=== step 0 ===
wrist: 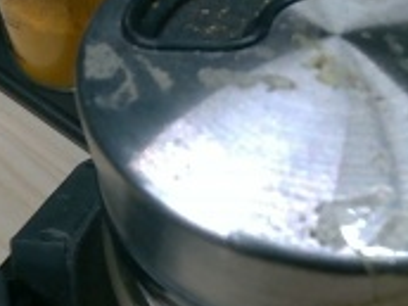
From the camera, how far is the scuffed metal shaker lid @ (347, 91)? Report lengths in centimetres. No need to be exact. 6 centimeters
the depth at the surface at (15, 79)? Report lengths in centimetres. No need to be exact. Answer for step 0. 27 centimeters
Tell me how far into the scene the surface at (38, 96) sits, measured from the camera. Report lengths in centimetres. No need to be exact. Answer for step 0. 27 centimeters
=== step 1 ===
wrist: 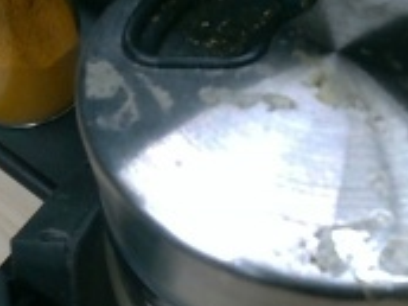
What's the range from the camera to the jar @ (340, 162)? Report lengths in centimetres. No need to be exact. 5 centimeters
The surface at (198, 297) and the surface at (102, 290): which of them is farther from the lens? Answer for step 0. the surface at (102, 290)
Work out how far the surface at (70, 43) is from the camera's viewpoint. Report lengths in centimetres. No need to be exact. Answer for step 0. 25 centimeters
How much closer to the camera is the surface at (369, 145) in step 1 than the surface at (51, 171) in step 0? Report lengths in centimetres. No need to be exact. 20 centimeters
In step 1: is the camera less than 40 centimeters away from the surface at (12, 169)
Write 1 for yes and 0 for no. 1
